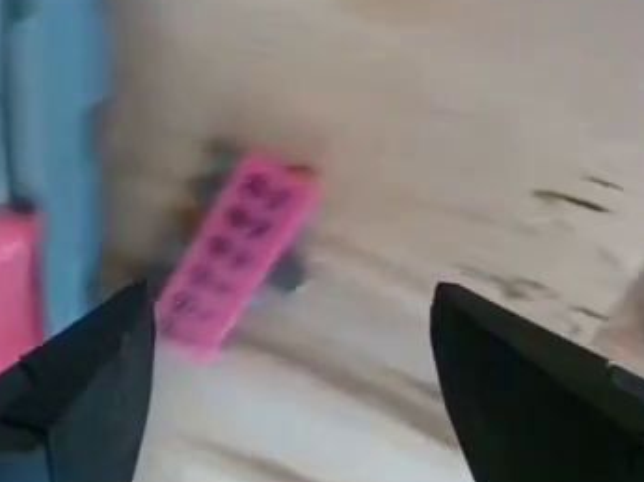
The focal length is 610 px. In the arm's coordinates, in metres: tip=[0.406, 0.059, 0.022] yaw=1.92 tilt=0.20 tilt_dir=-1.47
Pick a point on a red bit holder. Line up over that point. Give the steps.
Red bit holder: pixel (257, 216)
Spot straight below the gripper: (324, 259)
Error right in the picture: about -0.014 m
Error up in the picture: about 0.011 m
Picture right, in the arm's axes = (cos(yaw), sin(yaw)) = (cos(1.92), sin(1.92)) = (-0.342, 0.940)
Picture up, in the arm's axes = (-sin(yaw), cos(yaw)) = (-0.940, -0.342)
Move = error right * picture right + error up * picture up = -0.014 * (-0.342, 0.940) + 0.011 * (-0.940, -0.342) = (-0.006, -0.017) m
Target = tip + move = (0.406, 0.059) + (-0.006, -0.017) = (0.400, 0.042) m
Distance to move = sqrt((-0.006)^2 + (-0.017)^2) = 0.018 m
Already lined up (within 0.02 m)? 0.018 < 0.02, so yes
